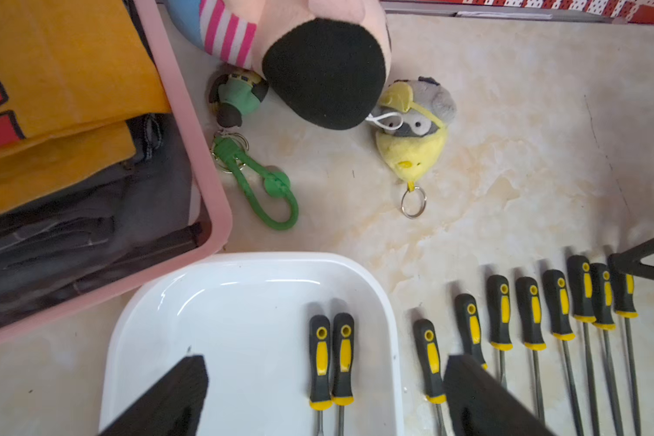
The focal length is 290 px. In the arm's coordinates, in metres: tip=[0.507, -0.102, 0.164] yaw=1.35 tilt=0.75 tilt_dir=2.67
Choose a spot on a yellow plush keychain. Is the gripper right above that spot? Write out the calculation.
Yellow plush keychain: pixel (414, 113)
Going straight down, the gripper lands at: (282, 320)
Gap right in the picture ~ 0.098 m
Gap up in the picture ~ 0.153 m
Picture right, in the arm's axes = (cos(yaw), sin(yaw)) = (cos(1.35), sin(1.35)) = (0.219, 0.976)
Picture up, in the arm's axes = (-sin(yaw), cos(yaw)) = (-0.976, 0.219)
Move = gap right * picture right + gap up * picture up = 0.098 * (0.219, 0.976) + 0.153 * (-0.976, 0.219) = (-0.128, 0.129) m
New position = tip + move = (0.507, -0.102) + (-0.128, 0.129) = (0.379, 0.027) m
Distance to move = sqrt((-0.128)**2 + 0.129**2) = 0.182 m
Lined up (within 0.02 m)? 0.182 >= 0.02, so no
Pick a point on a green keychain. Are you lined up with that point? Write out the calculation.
Green keychain: pixel (229, 151)
Going straight down, the gripper lands at: (282, 320)
Gap right in the picture ~ -0.049 m
Gap up in the picture ~ 0.125 m
Picture right, in the arm's axes = (cos(yaw), sin(yaw)) = (cos(1.35), sin(1.35)) = (0.219, 0.976)
Picture up, in the arm's axes = (-sin(yaw), cos(yaw)) = (-0.976, 0.219)
Move = gap right * picture right + gap up * picture up = -0.049 * (0.219, 0.976) + 0.125 * (-0.976, 0.219) = (-0.133, -0.020) m
New position = tip + move = (0.507, -0.102) + (-0.133, -0.020) = (0.374, -0.122) m
Distance to move = sqrt((-0.133)**2 + (-0.020)**2) = 0.134 m
Lined up (within 0.02 m)? 0.134 >= 0.02, so no
